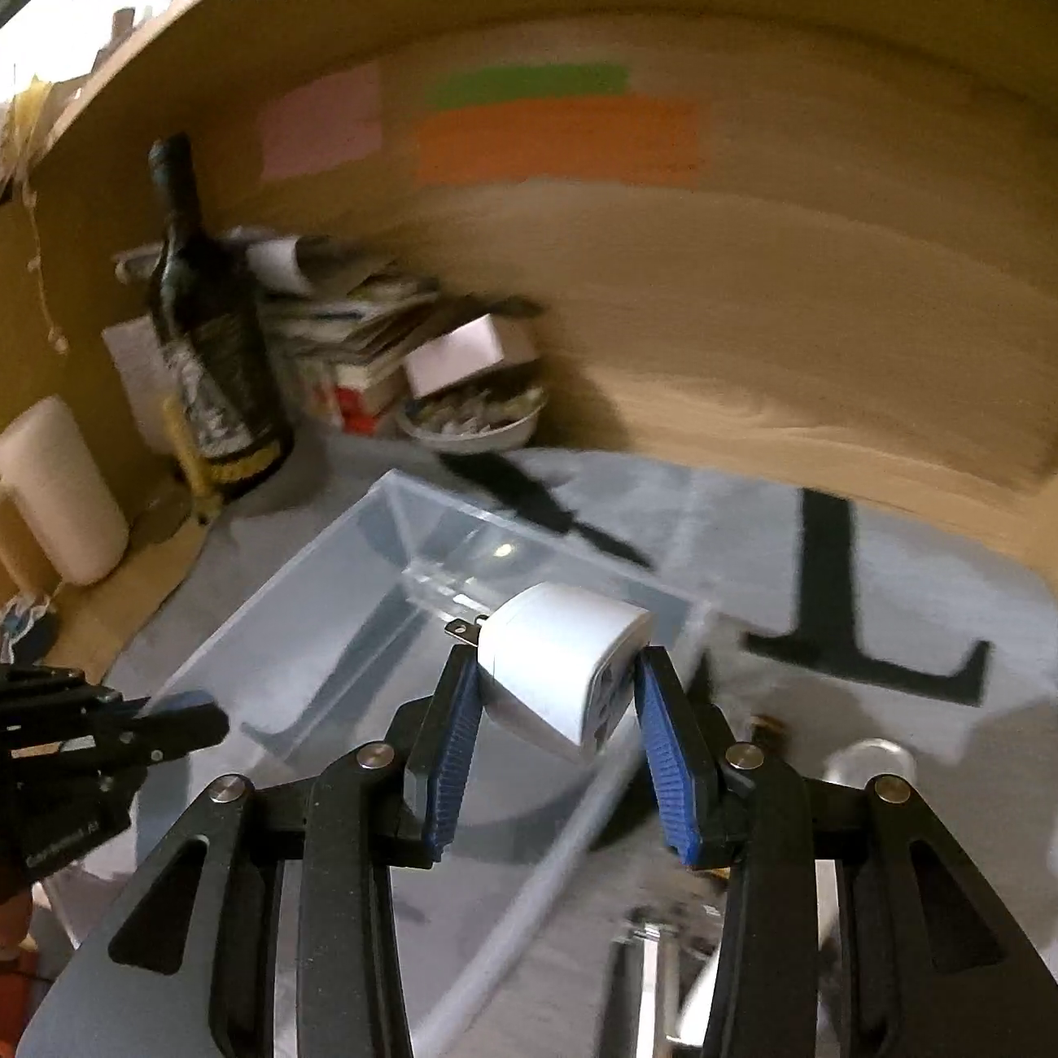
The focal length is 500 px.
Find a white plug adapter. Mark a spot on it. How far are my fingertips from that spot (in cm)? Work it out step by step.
Where the fingertips would meet: at (559, 678), depth ≈ 12.9 cm
White plug adapter: at (561, 659), depth ≈ 10.5 cm
Forward = object depth - fingertip depth = 10.5 - 12.9 = -2.4 cm
Right of the fingertips ≈ 0.0 cm
Down from the fingertips ≈ -1.1 cm
Total distance = √(forward² + right² + down²) = √((-2.4)² + 0.0² + (-1.1)²) = 2.6 cm
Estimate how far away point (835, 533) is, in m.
0.297
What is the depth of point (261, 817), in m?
0.063
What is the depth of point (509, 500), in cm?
32.8
